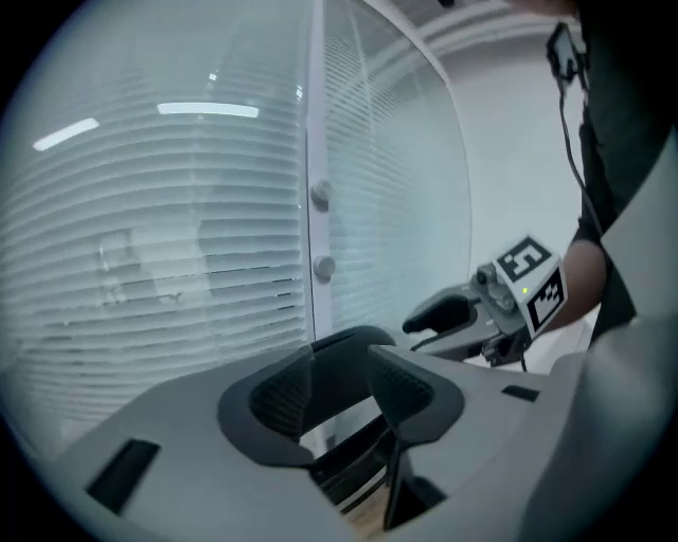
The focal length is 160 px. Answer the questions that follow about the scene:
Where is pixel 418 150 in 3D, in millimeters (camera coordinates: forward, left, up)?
(513, -314, 480)

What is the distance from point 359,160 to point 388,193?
0.422 feet

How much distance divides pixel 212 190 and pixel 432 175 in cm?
77.8

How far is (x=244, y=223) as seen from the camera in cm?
24.5

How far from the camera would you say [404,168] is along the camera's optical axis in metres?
0.47

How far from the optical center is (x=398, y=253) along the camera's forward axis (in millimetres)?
495

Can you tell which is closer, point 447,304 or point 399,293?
point 447,304

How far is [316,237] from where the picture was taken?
1.063ft

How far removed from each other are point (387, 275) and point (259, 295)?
1.160 feet

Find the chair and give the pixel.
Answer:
(350, 466)

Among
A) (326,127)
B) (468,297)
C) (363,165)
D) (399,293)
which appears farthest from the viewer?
(399,293)

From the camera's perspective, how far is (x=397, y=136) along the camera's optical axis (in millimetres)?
438

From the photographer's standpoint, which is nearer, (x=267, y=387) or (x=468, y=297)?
(x=267, y=387)

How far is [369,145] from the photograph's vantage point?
0.38 m

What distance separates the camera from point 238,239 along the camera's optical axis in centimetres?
24.4

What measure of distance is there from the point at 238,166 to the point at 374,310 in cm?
47.3

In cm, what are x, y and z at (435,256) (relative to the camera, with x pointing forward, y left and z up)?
(65.6, -42.9, 6.5)

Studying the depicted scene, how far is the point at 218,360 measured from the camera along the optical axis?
0.23 m
